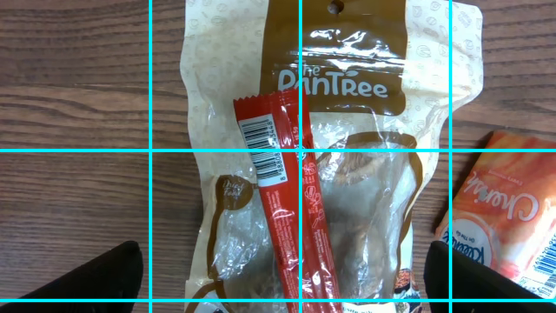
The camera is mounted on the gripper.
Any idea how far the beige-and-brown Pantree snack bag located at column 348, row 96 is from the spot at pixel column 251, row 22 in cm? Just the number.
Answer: 6
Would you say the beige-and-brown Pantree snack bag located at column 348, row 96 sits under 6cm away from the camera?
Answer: no
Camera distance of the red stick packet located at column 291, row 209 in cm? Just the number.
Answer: 14
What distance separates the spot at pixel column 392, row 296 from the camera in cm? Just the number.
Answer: 16
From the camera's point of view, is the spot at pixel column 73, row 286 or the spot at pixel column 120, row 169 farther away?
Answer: spot at pixel column 120, row 169
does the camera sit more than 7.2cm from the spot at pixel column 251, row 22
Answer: yes
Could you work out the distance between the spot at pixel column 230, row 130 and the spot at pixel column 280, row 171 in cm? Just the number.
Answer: 4
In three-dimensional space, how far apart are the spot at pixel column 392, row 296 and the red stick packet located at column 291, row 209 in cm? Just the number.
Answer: 8
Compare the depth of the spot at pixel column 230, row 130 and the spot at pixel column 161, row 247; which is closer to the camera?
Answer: spot at pixel column 230, row 130
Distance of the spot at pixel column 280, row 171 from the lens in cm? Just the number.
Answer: 13
